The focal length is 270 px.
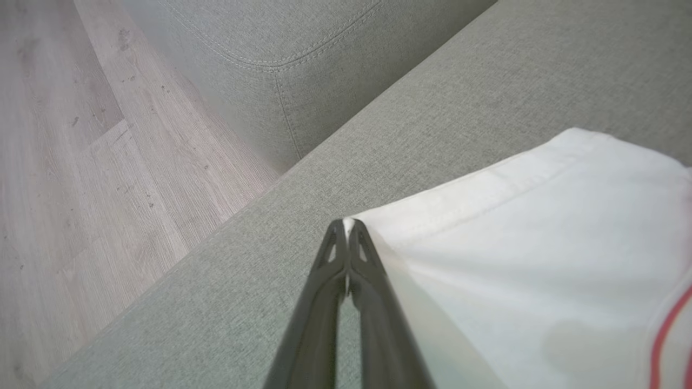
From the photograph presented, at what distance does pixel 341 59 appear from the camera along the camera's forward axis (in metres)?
0.268

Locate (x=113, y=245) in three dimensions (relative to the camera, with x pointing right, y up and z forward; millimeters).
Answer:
(-546, -94, 601)

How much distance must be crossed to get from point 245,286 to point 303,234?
0.044 m

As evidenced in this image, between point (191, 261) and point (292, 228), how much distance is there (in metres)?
0.083

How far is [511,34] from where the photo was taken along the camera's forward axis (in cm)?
18.3

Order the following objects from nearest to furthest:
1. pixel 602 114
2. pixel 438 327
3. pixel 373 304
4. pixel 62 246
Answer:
pixel 373 304
pixel 438 327
pixel 602 114
pixel 62 246

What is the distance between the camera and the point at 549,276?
115 millimetres

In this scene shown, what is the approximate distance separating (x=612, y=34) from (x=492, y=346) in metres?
0.211

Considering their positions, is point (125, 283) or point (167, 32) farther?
point (125, 283)

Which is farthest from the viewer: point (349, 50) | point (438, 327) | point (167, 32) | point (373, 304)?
point (167, 32)

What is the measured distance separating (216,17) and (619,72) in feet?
1.166

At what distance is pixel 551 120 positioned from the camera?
145mm

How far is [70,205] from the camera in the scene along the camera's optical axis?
0.662 m

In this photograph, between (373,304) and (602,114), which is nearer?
(373,304)

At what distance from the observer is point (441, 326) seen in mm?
119

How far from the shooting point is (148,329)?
161mm

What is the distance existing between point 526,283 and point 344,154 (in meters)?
0.125

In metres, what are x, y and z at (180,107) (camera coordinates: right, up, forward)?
(-0.450, 0.268, 0.709)

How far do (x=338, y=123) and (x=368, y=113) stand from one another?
121 millimetres

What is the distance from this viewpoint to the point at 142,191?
63.6 cm

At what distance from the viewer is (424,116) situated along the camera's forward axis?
6.74 inches

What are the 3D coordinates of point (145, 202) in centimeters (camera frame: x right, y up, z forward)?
(-48.3, 0.7, 62.4)
